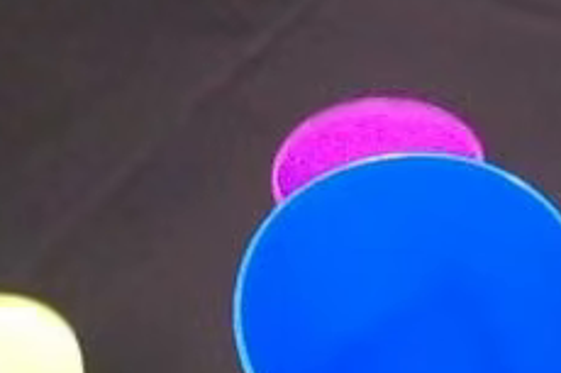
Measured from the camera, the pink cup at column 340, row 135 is 319 mm away.
